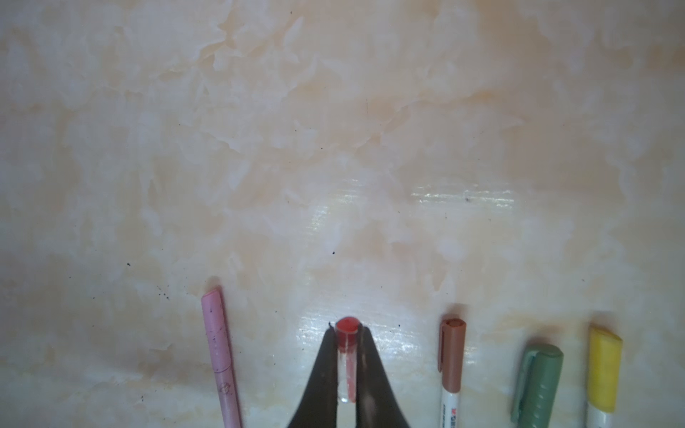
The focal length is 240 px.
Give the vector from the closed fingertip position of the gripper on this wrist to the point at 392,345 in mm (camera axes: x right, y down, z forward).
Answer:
(33, 41, 70)

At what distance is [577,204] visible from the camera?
134 millimetres

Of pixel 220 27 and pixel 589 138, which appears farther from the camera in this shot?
pixel 220 27

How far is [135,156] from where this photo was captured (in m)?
0.191

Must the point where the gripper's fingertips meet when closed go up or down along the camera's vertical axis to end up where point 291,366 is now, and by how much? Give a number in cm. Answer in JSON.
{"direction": "down", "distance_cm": 6.6}

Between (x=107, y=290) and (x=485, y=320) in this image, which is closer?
(x=485, y=320)

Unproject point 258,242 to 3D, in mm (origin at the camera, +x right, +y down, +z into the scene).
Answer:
(-65, 27, 177)

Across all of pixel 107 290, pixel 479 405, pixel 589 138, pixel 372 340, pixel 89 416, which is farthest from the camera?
pixel 89 416

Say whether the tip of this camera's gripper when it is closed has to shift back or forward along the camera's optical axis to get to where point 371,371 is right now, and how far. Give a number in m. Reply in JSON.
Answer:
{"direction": "back", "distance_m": 0.025}

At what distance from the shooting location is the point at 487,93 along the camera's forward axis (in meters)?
0.137

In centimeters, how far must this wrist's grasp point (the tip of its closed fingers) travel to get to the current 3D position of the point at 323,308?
8.2

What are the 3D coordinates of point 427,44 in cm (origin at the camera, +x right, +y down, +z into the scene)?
(4.8, -8.7, 14.1)

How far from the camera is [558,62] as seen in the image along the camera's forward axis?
0.129 metres

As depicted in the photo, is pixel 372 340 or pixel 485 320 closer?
pixel 372 340

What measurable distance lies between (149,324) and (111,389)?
0.275ft

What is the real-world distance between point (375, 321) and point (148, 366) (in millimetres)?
210

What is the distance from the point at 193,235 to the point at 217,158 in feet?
0.200

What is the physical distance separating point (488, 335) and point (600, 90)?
14.4 centimetres

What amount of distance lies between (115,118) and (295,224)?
0.553ft

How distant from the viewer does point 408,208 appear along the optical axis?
15.3cm

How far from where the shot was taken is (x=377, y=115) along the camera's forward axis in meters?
0.151

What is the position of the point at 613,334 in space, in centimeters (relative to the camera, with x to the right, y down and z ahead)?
(14.6, 6.7, 13.0)

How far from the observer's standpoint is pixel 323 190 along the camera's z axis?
16.3cm

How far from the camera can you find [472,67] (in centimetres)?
13.7

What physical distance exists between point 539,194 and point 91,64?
333mm

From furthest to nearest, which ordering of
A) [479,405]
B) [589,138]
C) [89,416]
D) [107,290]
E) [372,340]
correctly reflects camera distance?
[89,416]
[107,290]
[479,405]
[589,138]
[372,340]

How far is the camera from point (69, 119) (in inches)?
7.90
